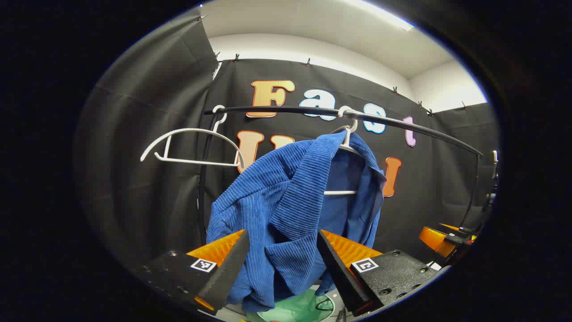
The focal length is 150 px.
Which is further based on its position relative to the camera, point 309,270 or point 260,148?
point 260,148

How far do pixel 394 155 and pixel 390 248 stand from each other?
793 mm

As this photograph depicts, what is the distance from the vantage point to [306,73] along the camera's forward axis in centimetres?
79.0

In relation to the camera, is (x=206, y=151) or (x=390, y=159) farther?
(x=390, y=159)

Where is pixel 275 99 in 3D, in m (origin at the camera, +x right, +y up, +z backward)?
(-0.062, 0.433, -0.773)

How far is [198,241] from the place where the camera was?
2.354ft

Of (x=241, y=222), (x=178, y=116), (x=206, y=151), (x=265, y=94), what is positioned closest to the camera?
(x=241, y=222)

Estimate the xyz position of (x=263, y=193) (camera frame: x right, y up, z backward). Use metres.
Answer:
(-0.027, -0.040, -0.164)

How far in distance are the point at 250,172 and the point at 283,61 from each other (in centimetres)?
106.8

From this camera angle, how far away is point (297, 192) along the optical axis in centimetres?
16.7

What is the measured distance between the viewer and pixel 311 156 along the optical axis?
179mm

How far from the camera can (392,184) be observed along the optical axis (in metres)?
0.697

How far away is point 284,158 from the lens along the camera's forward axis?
180mm

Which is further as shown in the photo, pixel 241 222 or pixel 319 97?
pixel 319 97

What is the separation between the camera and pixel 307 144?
0.643 feet

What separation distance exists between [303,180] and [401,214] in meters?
0.994

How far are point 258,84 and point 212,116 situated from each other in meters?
0.598

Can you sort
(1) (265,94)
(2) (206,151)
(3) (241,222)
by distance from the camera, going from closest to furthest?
(3) (241,222)
(2) (206,151)
(1) (265,94)

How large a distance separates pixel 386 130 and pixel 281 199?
2.968ft

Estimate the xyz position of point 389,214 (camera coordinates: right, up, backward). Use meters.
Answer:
(0.669, -0.371, -0.683)

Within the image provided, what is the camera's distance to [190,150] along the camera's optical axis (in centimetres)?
70.7

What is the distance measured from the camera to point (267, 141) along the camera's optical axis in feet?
2.491

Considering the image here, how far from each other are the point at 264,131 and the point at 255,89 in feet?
1.122
